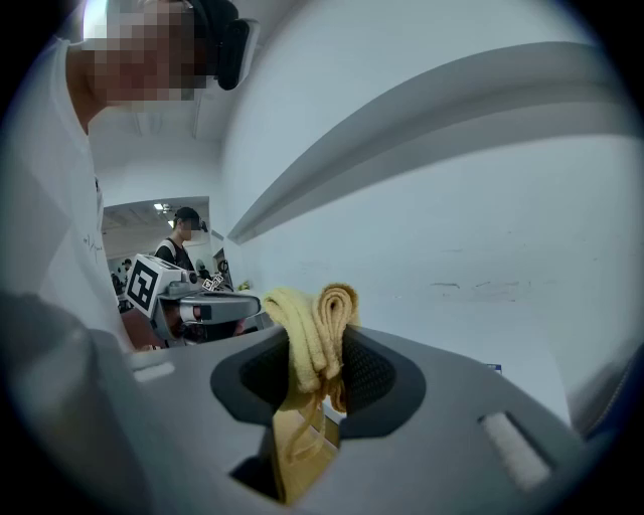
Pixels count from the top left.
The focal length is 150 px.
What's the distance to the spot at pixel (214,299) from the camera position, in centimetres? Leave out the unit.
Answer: 17
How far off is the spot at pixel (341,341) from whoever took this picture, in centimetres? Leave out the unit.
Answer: 9
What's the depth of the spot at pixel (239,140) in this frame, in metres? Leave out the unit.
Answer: 1.15
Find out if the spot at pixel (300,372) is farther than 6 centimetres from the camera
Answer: yes
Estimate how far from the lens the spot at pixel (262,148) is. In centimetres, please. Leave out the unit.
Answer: 78
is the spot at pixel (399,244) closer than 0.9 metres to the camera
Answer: yes
